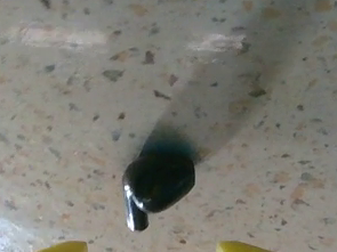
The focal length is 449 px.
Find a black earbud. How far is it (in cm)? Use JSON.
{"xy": [158, 178], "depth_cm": 10.7}
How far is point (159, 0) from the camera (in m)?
0.087
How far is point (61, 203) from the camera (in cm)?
13.3
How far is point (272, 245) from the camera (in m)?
0.126
